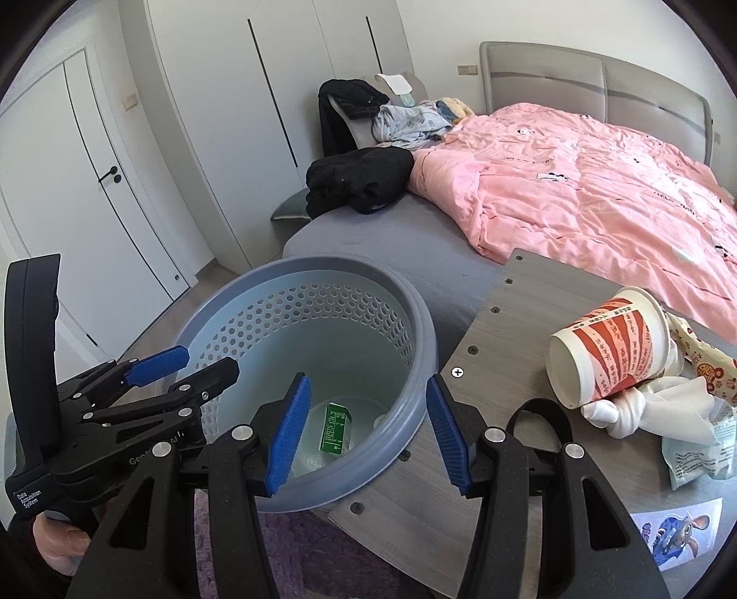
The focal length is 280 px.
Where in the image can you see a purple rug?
[285,553]

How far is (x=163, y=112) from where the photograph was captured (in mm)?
838

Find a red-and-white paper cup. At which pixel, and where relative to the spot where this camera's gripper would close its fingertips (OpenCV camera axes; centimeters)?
(607, 350), offset (14.0, -1.2, -0.7)

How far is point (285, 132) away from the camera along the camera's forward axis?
4.182ft

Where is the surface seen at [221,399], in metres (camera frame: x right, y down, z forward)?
(-0.178, 0.110, 0.298)

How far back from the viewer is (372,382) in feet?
1.297

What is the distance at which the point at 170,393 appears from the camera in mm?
115

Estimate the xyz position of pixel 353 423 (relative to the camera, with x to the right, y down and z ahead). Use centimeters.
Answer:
(-2.4, 17.2, 39.9)

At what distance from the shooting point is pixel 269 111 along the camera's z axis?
1149 mm

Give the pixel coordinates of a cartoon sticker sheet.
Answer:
(681, 530)

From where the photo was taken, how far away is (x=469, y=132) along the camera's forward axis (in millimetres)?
1056

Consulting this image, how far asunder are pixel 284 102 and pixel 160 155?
835mm

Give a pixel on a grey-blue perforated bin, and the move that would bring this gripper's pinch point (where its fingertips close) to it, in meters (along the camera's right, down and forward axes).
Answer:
[414, 331], offset (0.033, -0.019, 0.084)

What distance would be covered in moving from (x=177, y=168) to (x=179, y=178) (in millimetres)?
70

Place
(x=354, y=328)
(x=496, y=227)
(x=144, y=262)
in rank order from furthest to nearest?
(x=144, y=262) > (x=496, y=227) > (x=354, y=328)

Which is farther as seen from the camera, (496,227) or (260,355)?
(496,227)

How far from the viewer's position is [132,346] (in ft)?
4.612

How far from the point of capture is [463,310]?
0.436m

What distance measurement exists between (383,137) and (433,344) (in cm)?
152.6

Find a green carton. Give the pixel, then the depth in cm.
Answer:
(335, 429), 38.6 cm

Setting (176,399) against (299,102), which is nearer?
(176,399)

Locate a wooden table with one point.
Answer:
(529, 313)

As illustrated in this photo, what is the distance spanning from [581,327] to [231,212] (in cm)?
144.9
